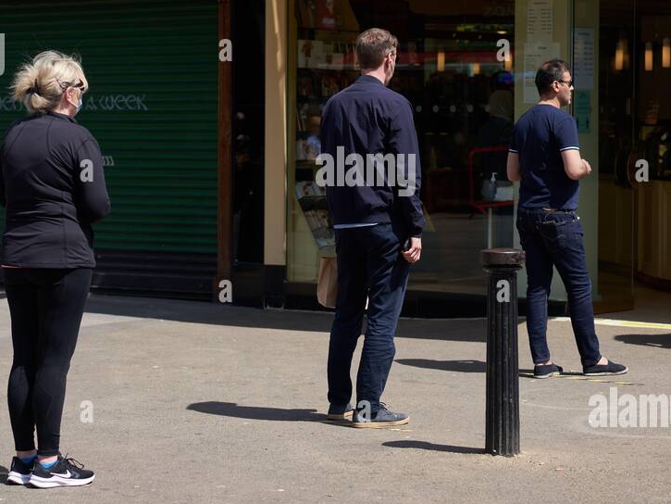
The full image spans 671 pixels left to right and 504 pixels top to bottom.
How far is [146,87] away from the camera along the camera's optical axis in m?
13.8

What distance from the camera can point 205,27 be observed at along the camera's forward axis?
13.3 metres

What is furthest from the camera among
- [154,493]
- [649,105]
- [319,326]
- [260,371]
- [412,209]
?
[649,105]

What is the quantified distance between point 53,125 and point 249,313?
6153 mm

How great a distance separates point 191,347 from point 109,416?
249 centimetres

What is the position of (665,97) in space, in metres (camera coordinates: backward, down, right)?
(-14.67, -1.49, 3.20)

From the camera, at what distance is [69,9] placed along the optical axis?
1417 centimetres

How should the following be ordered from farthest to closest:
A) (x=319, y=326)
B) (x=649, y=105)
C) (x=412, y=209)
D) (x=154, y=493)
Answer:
(x=649, y=105), (x=319, y=326), (x=412, y=209), (x=154, y=493)

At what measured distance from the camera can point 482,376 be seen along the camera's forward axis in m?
9.48

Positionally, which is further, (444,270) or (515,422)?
(444,270)

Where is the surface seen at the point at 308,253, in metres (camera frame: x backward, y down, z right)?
(-12.81, 0.01, -0.22)

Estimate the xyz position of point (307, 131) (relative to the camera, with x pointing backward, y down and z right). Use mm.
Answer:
(-12822, -1017, -234)

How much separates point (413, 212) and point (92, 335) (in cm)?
435

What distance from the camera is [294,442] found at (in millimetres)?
7526

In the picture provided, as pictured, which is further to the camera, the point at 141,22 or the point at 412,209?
the point at 141,22

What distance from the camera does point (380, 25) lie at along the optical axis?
40.9 ft

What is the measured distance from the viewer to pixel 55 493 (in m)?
6.58

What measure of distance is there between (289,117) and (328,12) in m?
0.94

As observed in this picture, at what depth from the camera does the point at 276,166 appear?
12788mm

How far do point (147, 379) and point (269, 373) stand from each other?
77cm

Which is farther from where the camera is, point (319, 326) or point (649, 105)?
point (649, 105)

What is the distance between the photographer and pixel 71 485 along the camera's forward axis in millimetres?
6663

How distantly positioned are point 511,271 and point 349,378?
1.31 m
